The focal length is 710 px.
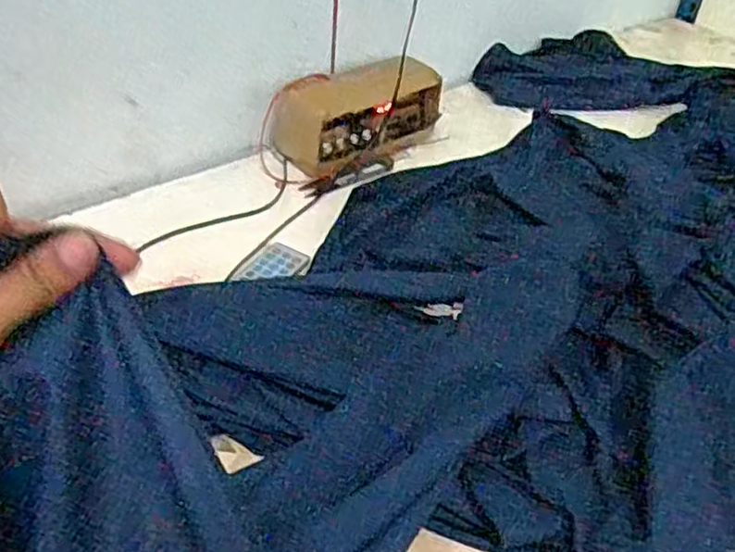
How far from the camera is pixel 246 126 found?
0.75 m

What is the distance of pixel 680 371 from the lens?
1.661 feet

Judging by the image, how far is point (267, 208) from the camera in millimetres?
705

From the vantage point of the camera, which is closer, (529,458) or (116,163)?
(529,458)

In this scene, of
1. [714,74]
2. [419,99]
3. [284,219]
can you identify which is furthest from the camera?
[714,74]

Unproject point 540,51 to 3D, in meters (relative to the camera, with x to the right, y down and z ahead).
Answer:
(0.248, -0.322, 1.018)

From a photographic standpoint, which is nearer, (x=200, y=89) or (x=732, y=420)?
(x=732, y=420)

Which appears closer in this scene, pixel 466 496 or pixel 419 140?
pixel 466 496

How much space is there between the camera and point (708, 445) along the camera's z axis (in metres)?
0.47

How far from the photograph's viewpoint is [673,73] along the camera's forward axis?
3.172 feet

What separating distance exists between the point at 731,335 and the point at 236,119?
0.51m

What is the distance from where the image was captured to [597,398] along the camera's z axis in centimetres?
49.5

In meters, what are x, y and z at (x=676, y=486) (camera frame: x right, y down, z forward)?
(0.201, 0.137, 0.462)

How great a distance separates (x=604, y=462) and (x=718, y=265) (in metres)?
0.23

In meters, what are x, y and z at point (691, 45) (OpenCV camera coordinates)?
(0.511, -0.363, 1.118)

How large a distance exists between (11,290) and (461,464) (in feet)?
0.97

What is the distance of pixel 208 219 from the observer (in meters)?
0.68

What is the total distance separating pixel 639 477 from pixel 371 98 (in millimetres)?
468

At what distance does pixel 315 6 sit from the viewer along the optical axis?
73.1 cm

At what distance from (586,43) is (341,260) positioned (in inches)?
24.39

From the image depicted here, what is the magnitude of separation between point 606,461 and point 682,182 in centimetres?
38.7

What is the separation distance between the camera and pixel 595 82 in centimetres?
96.0

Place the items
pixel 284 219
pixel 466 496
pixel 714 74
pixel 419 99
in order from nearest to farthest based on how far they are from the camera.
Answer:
1. pixel 466 496
2. pixel 284 219
3. pixel 419 99
4. pixel 714 74
